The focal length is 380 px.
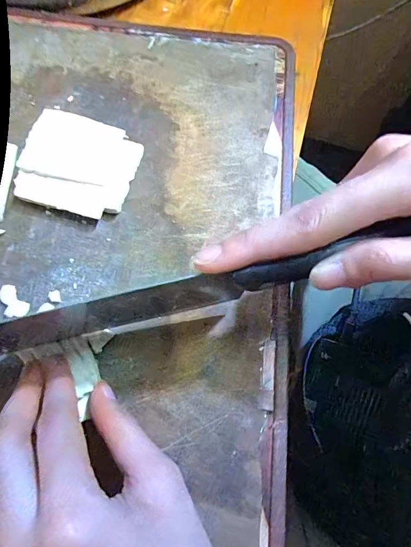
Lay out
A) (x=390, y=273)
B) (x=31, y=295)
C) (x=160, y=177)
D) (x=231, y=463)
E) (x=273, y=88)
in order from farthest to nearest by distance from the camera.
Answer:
(x=273, y=88)
(x=160, y=177)
(x=31, y=295)
(x=231, y=463)
(x=390, y=273)

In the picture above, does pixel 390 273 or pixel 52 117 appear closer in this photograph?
pixel 390 273

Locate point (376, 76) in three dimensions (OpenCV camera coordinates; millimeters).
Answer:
(386, -446, 851)

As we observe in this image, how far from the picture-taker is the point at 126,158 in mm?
242

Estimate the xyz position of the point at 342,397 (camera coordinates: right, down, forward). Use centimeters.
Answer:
(10.8, 9.8, 29.8)

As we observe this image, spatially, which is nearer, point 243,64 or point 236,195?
point 236,195

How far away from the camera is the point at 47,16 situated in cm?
28.4

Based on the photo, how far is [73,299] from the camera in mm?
212

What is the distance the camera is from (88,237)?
22.6cm

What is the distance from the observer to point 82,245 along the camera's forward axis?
22.4 centimetres

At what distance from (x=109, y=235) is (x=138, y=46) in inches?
6.07

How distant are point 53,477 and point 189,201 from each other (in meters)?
0.165

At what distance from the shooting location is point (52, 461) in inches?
5.40

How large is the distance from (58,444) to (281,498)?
0.363 feet

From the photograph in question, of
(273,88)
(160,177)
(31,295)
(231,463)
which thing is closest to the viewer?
(231,463)

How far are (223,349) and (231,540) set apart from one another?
9.0 centimetres

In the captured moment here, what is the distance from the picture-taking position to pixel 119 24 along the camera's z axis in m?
0.285

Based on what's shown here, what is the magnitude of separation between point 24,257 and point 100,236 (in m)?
0.045

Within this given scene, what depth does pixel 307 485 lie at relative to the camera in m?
0.307

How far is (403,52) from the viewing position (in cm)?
77.0

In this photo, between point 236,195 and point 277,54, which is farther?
point 277,54

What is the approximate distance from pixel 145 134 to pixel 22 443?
0.194m

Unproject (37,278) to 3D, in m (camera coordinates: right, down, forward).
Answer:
(-0.096, 0.003, 0.215)
